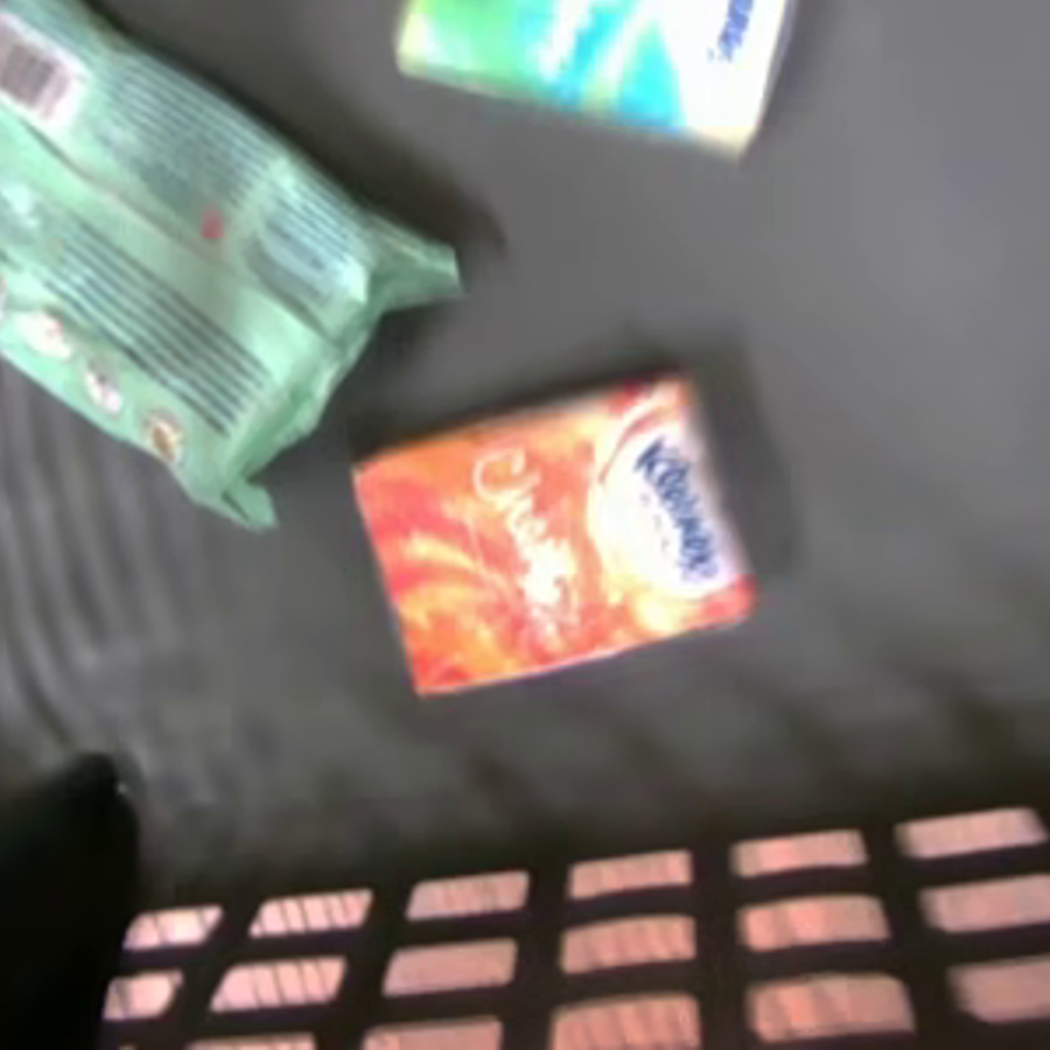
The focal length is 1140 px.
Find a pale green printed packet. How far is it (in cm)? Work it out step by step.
Pixel: (96, 215)
Edges: (34, 376), (227, 101)
Size in the image = √((227 − 34)² + (376 − 101)²) = 336 px
Real size ≈ 7.2 cm
Depth = focal length × real size ÷ size in the image = 1140 × 7.2 ÷ 336 = 24.4 cm
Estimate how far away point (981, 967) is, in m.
0.196
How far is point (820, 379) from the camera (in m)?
0.245
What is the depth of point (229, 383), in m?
0.230
